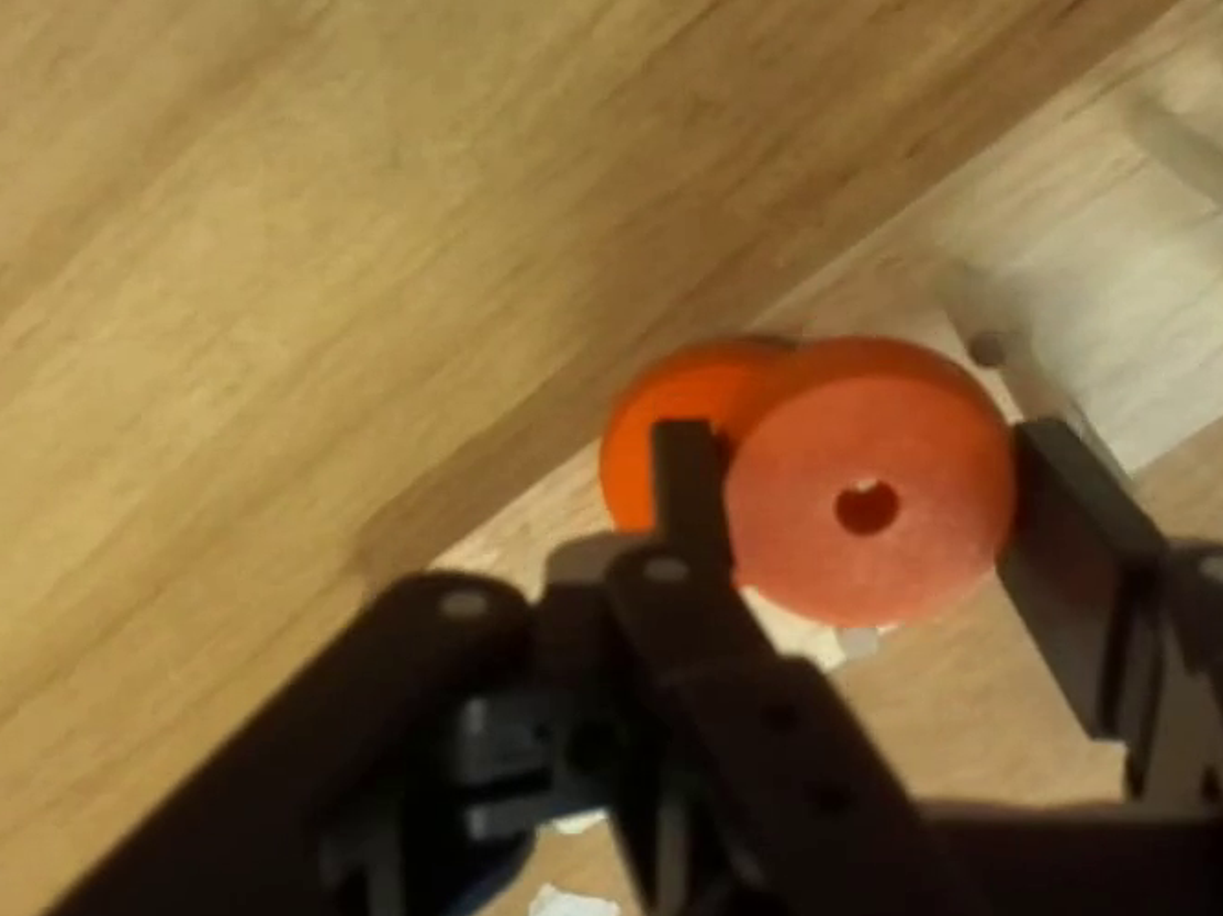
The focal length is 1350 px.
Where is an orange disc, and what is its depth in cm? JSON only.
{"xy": [869, 480], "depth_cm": 15.8}
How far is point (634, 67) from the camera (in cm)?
19.2
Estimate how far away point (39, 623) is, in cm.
23.1
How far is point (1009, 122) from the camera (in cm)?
19.2
